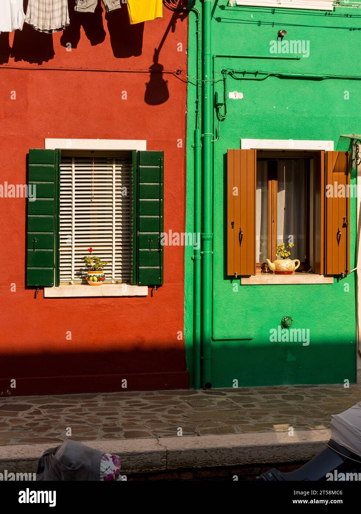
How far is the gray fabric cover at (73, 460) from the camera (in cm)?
307.2
